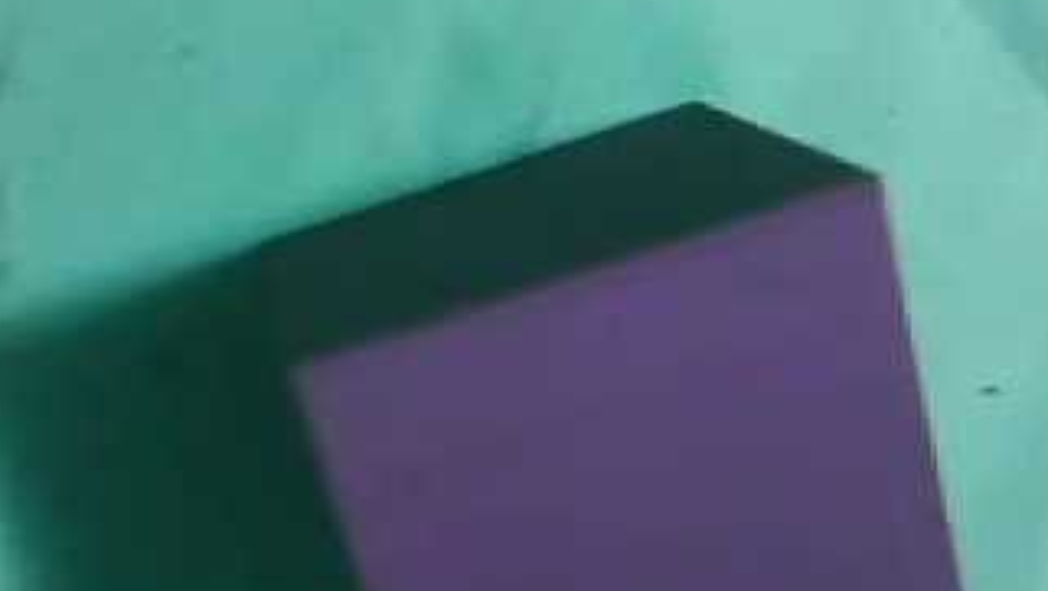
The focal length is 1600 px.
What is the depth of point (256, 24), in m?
0.192
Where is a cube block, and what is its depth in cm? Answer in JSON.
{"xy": [641, 501], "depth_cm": 15.7}
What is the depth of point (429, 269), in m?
0.165
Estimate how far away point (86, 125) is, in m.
0.192
